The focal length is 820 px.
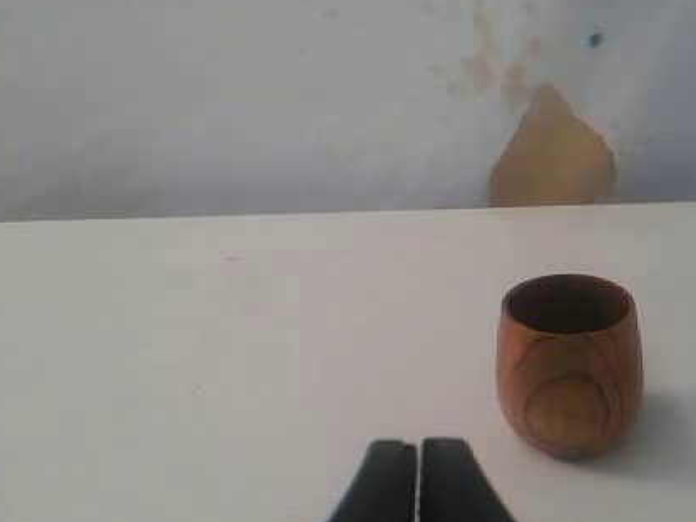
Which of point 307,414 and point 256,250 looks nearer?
point 307,414

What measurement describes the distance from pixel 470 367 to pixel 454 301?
0.289 ft

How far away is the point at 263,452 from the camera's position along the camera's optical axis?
1.512ft

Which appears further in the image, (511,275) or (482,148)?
(482,148)

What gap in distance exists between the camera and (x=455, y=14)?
0.74 m

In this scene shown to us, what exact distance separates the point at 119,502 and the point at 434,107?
1.578 ft

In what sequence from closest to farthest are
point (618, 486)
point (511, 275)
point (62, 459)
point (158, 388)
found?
point (618, 486) < point (62, 459) < point (158, 388) < point (511, 275)

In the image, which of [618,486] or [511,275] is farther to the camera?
[511,275]

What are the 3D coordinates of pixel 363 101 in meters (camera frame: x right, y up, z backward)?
(0.015, 0.153, -0.791)

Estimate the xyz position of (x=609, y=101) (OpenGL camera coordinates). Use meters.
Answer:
(0.241, 0.147, -0.748)

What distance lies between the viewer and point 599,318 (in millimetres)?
428

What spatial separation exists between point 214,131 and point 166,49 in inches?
3.45

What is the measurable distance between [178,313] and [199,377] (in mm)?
97

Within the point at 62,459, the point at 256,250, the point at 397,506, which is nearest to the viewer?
the point at 397,506

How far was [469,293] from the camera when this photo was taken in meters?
0.60

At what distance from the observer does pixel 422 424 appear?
0.47 meters

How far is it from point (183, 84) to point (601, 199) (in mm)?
420

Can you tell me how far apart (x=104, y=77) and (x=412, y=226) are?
33.8cm

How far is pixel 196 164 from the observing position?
84.8 centimetres

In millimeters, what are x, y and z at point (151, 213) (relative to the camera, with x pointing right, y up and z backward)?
(-206, 50, -884)

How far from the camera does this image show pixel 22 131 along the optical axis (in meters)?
0.86

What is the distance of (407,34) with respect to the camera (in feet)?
2.48

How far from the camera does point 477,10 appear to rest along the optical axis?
73.5 centimetres
